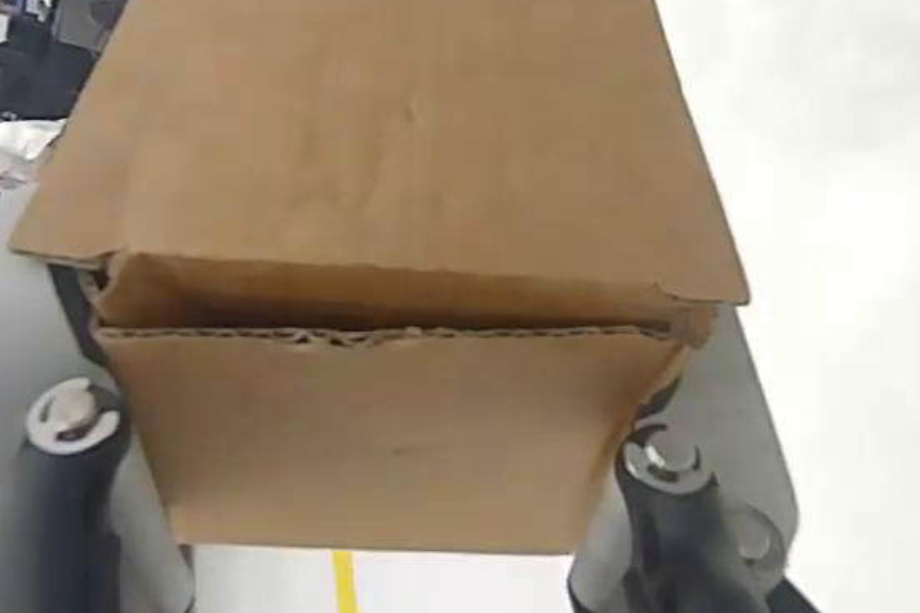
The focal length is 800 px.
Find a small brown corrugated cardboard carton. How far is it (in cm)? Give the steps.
Position in the image: (380, 192)
Endpoints: (23, 220), (732, 247)
Apparent size = sqrt((732 - 23)**2 + (247 - 220)**2) = 710 px
Physical size ~ 8.3 cm
Distance from the camera = focal length * physical size / apparent size = 800 * 8.3 / 710 = 9.4 cm
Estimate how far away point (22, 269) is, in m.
0.091
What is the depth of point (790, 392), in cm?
39.3
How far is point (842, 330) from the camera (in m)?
0.375
